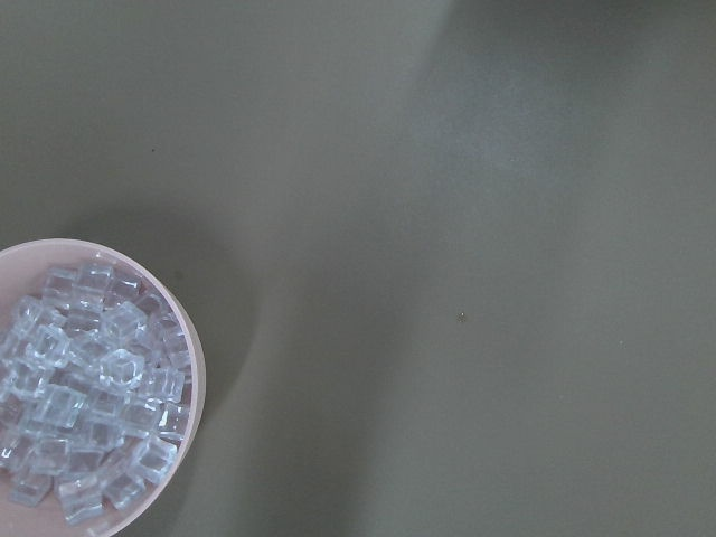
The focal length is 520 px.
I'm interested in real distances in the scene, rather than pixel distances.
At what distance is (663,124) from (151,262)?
0.445m

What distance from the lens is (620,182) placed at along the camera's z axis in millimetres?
425

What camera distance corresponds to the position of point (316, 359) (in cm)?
41.9

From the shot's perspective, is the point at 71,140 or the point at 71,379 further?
the point at 71,140

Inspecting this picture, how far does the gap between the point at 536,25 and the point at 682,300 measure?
0.261 meters

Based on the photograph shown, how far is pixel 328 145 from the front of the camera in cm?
44.4

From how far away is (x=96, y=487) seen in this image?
1.160 ft

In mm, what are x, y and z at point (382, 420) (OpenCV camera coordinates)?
(18, 121, 409)

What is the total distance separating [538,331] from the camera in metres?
0.412

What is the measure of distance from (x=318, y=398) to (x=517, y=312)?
0.570ft

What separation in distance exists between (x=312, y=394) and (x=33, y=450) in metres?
0.201

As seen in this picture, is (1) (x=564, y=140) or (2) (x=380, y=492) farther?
(1) (x=564, y=140)

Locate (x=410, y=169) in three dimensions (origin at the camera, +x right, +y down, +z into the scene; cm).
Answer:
(4.3, -8.2, 43.6)

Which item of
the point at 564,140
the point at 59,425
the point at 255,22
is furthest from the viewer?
the point at 255,22

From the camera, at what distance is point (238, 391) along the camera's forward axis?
419 millimetres

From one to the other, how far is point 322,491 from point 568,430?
0.646 feet

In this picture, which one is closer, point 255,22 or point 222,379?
point 222,379

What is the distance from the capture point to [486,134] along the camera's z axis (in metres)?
0.437

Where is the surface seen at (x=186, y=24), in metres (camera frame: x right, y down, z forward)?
(-0.157, -0.220, 0.468)

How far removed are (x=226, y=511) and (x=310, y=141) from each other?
31.0 centimetres

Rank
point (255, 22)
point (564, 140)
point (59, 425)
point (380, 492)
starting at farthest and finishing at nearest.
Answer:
1. point (255, 22)
2. point (564, 140)
3. point (380, 492)
4. point (59, 425)

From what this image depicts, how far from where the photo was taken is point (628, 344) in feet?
1.332

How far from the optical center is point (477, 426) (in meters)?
0.404
